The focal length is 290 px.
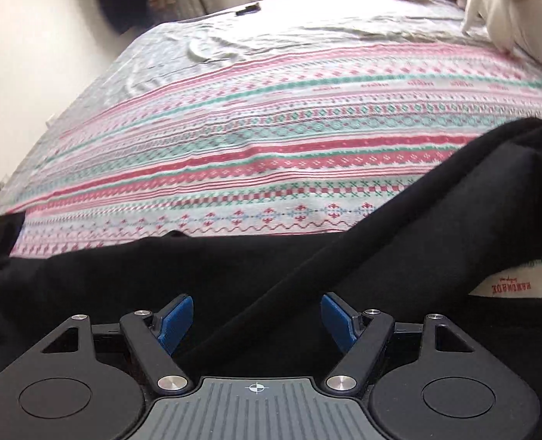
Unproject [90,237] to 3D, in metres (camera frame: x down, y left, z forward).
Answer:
(0.020, 0.232, 0.319)

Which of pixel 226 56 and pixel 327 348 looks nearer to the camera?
pixel 327 348

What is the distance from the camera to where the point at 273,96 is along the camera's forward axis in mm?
404

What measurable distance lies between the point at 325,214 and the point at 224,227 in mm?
94

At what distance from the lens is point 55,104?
1308 mm

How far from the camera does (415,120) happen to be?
298 mm

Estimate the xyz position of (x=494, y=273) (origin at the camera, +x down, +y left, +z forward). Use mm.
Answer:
(36, -163, 160)

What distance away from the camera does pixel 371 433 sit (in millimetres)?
40

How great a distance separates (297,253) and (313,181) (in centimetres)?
9.8

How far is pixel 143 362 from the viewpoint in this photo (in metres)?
0.061

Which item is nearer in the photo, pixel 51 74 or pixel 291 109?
pixel 291 109

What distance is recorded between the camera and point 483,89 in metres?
0.311

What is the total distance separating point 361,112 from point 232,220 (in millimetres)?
207

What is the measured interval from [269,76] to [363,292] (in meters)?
0.419

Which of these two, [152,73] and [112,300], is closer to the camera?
[112,300]

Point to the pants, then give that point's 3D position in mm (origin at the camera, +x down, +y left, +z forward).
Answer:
(219, 268), at (35, 38, 207)

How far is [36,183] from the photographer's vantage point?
0.516m

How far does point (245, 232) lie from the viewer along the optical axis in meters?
0.256
